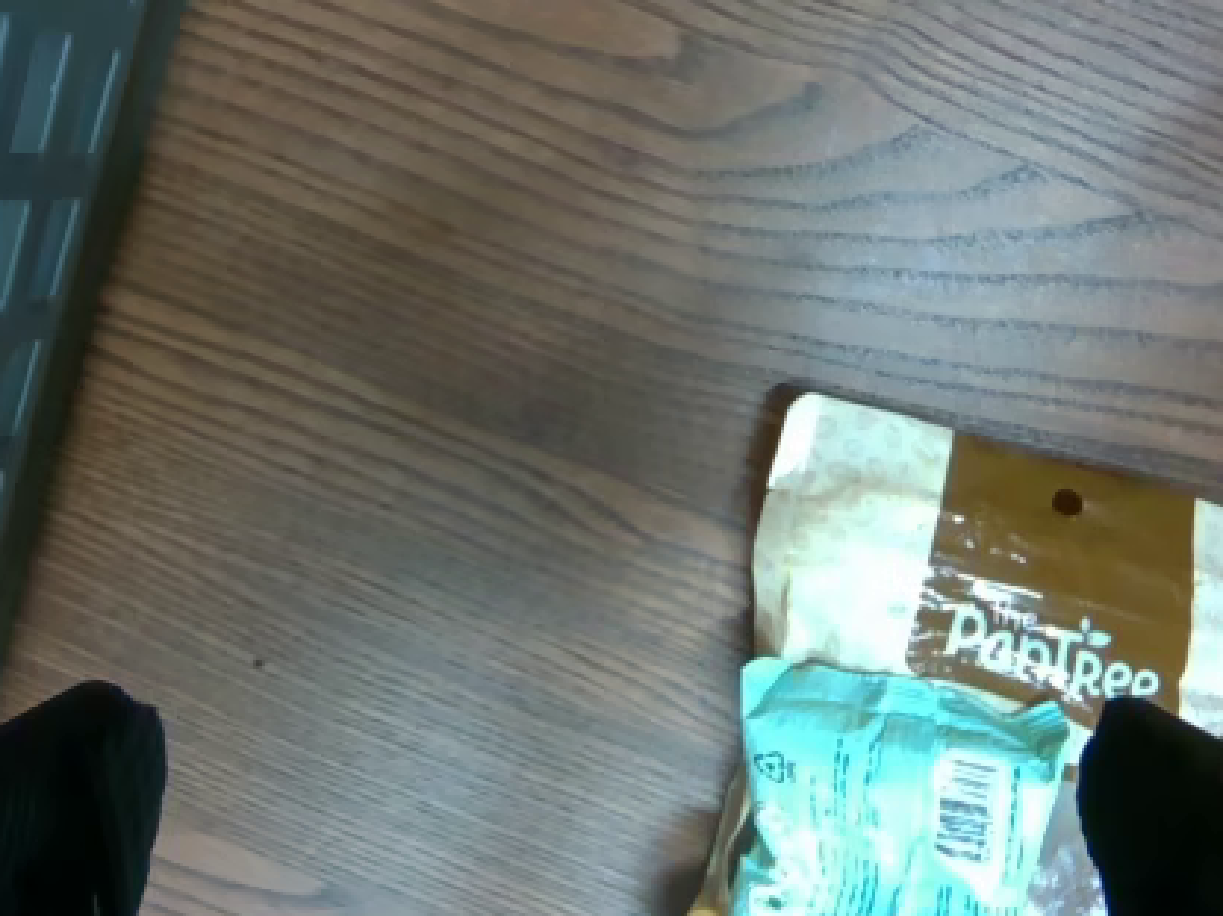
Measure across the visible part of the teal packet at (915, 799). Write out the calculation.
Actual span ≈ 7.4 cm
Edges: (751, 793), (1051, 805)
Apparent span = √((1051 - 751)² + (805 - 793)²) = 300 px
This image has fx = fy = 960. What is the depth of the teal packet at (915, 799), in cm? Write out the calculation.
Distance = focal length · actual span / apparent span = 960 · 7.4 / 300 = 23.7 cm
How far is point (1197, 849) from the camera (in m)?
0.077
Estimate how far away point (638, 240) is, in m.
0.265
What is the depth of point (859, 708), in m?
0.246
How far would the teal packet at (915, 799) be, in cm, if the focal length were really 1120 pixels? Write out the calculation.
Distance = focal length · actual span / apparent span = 1120 · 7.4 / 300 = 27.6 cm
